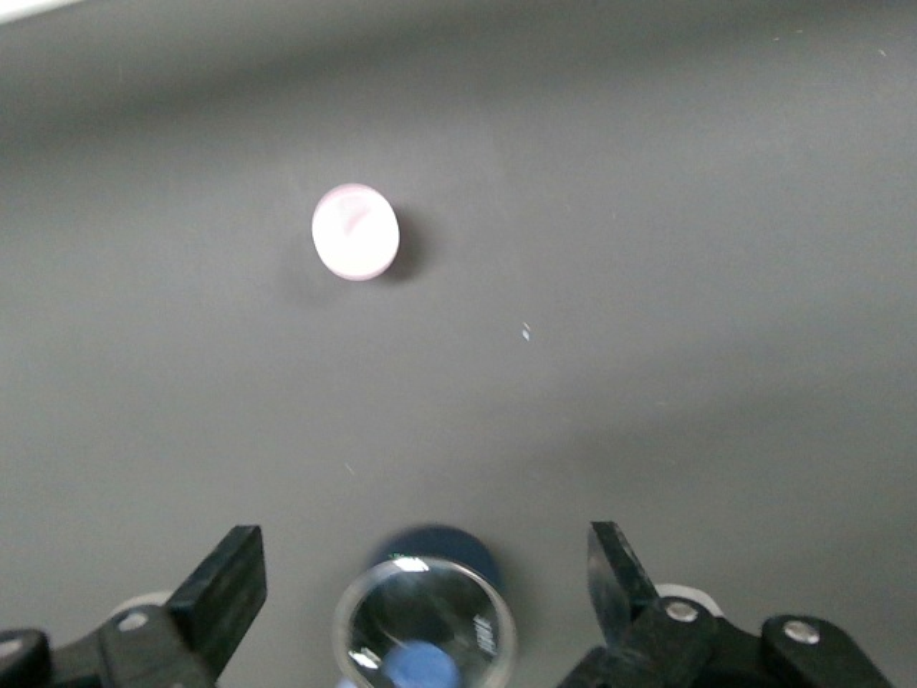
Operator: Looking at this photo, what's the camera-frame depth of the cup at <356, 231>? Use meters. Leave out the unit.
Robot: 0.510
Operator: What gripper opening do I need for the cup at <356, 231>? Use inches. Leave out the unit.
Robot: 3.0
